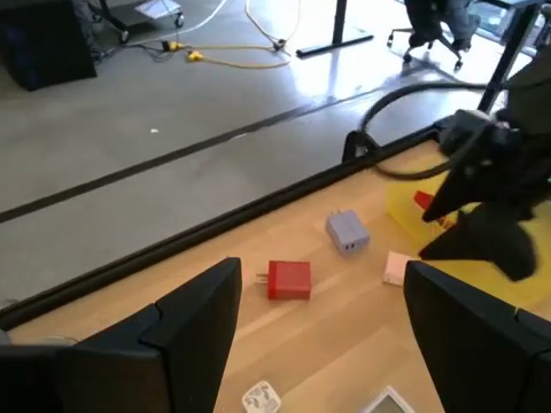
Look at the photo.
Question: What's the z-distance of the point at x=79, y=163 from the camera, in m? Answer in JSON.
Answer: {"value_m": 1.96}

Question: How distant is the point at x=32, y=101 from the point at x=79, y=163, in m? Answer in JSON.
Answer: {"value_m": 0.77}

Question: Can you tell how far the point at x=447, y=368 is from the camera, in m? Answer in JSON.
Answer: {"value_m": 0.08}

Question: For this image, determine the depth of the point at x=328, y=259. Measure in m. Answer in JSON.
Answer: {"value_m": 0.53}

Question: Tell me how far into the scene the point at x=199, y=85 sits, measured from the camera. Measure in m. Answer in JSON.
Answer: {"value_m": 2.53}

